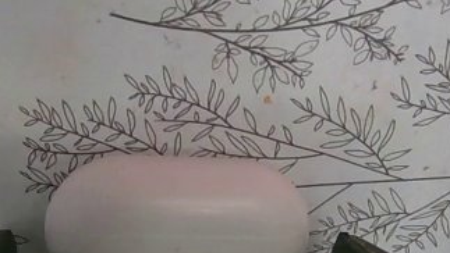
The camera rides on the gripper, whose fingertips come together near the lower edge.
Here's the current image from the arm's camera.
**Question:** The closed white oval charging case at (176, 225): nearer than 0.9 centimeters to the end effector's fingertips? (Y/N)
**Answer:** N

